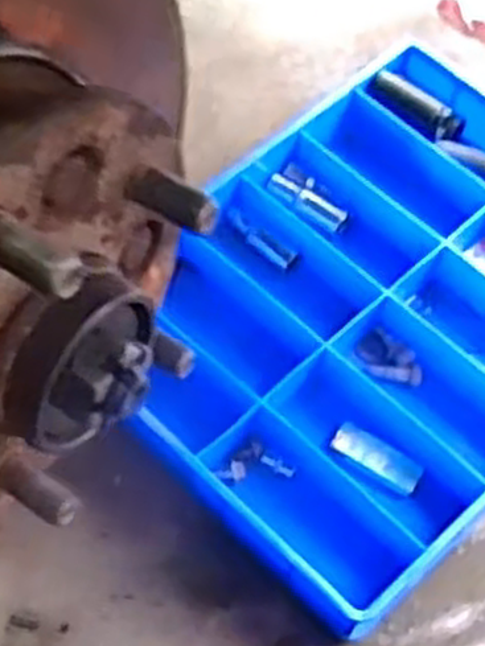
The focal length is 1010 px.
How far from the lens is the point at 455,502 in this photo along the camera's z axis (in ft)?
2.452

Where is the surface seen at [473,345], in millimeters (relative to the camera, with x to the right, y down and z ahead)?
(195, 20, 855)

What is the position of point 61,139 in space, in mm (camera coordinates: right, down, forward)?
(-51, -51, 290)

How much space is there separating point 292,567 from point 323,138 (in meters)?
0.402

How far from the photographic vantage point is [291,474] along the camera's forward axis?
76.7 cm

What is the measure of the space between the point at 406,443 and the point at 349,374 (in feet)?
0.242

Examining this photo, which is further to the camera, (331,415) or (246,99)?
(246,99)

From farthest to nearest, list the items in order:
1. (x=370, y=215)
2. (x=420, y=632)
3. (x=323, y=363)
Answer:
(x=370, y=215) > (x=323, y=363) > (x=420, y=632)

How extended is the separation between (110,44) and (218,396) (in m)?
0.438

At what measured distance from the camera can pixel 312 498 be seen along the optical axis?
2.494 feet

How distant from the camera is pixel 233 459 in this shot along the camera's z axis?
2.528 feet

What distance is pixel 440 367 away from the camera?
0.811 metres

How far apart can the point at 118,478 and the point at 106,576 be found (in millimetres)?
81

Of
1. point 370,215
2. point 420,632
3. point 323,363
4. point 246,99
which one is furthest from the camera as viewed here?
point 246,99

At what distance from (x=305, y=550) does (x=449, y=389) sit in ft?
0.571

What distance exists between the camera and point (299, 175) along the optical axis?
3.004ft

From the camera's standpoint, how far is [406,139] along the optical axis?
91.6cm

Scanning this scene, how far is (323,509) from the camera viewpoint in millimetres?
757

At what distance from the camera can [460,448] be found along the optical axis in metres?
0.765

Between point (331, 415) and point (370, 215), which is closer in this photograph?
point (331, 415)

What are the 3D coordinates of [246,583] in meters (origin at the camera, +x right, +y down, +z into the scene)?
(0.003, 0.195, 0.736)

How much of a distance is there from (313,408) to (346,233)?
0.172 metres
